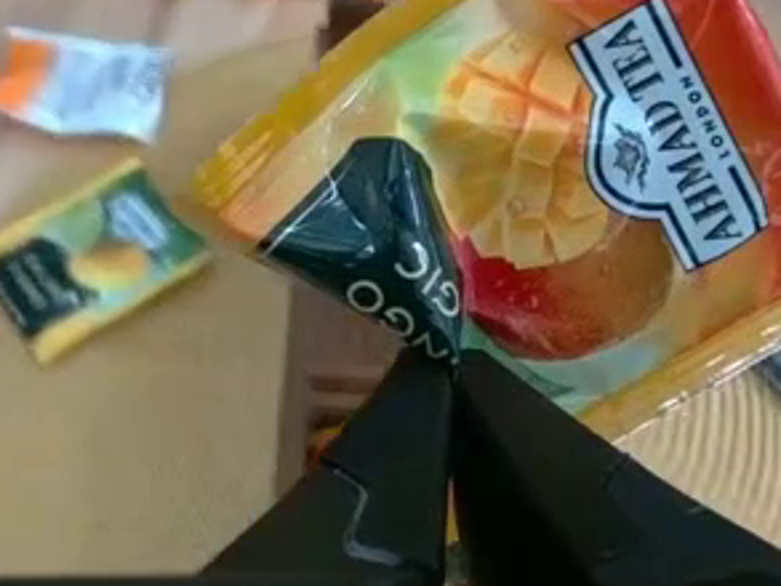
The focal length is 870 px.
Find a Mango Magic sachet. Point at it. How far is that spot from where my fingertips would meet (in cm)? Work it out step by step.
Where the fingertips would meet: pixel (463, 400), depth ≈ 10.9 cm
Mango Magic sachet: pixel (534, 171), depth ≈ 10.8 cm
Ahead = object depth - fingertip depth = 10.8 - 10.9 = -0.1 cm
Right of the fingertips ≈ 0.9 cm
Down from the fingertips ≈ -2.8 cm
Distance = √(ahead² + right² + down²) = √((-0.1)² + 0.9² + (-2.8)²) = 2.9 cm
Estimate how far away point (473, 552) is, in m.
0.092
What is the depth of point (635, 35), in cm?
10.6
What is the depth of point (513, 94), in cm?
10.7
